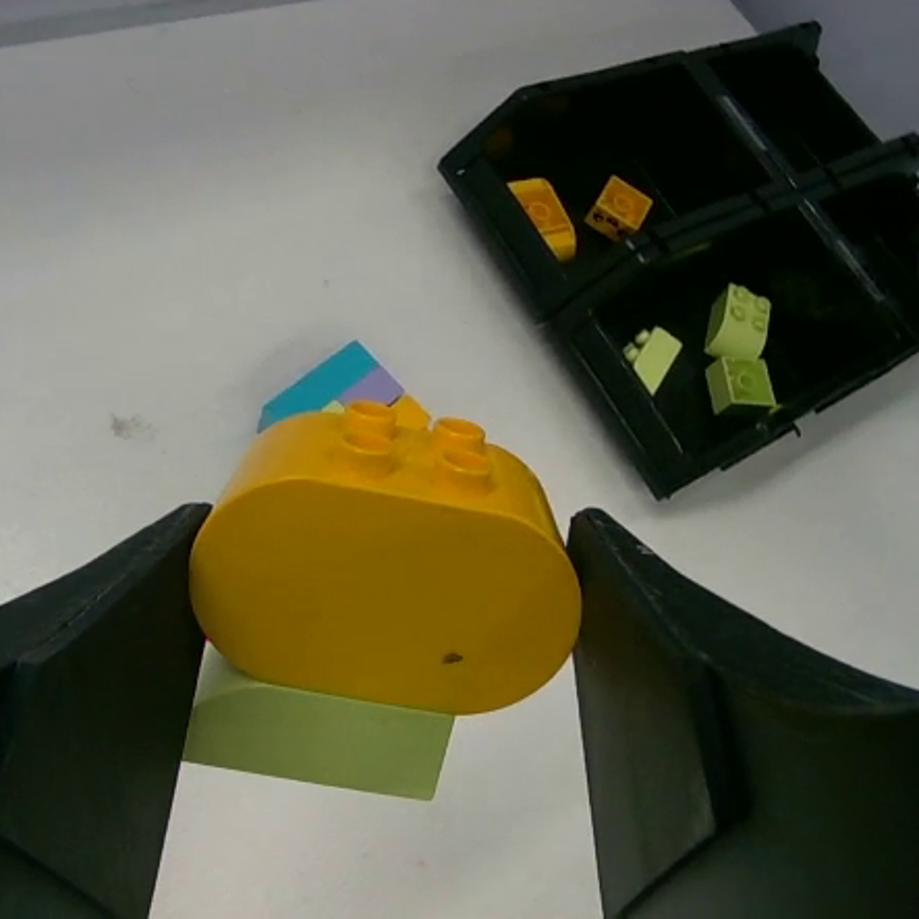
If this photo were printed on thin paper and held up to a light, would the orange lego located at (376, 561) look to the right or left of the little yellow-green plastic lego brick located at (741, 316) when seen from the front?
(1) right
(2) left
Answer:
2
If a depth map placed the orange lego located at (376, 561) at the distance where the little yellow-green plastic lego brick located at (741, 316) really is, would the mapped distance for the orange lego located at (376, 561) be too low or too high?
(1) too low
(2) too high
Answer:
2
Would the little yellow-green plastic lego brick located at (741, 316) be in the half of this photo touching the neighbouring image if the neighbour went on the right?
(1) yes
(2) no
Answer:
1
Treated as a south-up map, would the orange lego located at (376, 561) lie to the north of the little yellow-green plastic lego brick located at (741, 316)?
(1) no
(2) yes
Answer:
2
